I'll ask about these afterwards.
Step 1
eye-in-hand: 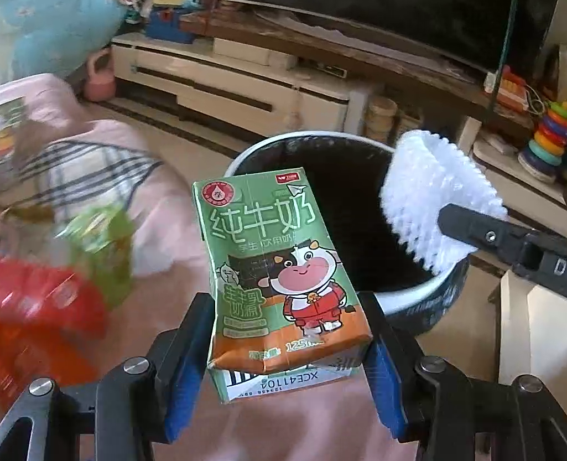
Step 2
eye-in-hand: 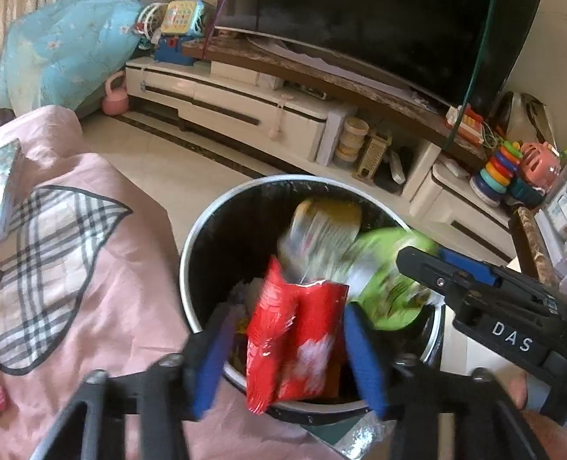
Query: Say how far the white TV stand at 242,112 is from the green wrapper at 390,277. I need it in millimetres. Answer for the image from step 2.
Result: around 983 millimeters
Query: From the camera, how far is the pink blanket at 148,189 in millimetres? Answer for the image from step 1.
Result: around 273 millimeters
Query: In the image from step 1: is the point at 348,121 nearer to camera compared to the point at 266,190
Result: nope
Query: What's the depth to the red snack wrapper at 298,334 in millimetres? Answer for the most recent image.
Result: around 124 millimeters
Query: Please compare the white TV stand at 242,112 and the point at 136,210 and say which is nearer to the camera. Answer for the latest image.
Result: the point at 136,210
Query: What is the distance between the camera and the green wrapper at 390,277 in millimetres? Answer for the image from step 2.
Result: around 167 millimeters
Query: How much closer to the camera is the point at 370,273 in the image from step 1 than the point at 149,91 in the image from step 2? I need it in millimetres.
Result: 848 millimeters
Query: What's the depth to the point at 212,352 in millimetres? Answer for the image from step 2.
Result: around 80 millimeters
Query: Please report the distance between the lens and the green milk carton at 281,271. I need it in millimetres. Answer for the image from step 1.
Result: around 106 millimeters
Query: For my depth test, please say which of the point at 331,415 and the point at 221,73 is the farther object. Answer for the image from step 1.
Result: the point at 221,73
